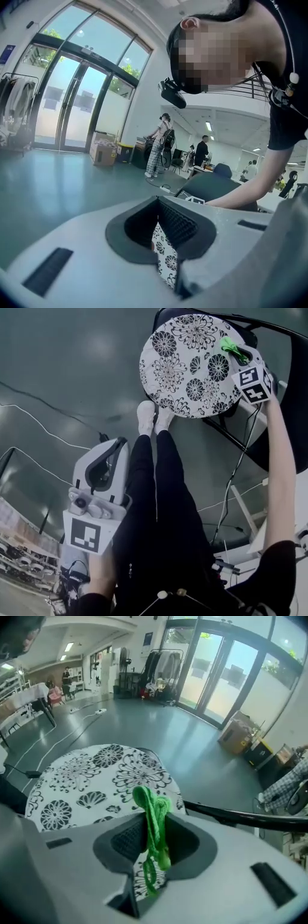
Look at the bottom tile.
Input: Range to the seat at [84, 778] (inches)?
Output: I'd estimate 7.6 inches.
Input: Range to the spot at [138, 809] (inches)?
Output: I'd estimate 7.0 inches.
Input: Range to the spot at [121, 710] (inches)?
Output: I'd estimate 56.4 inches.
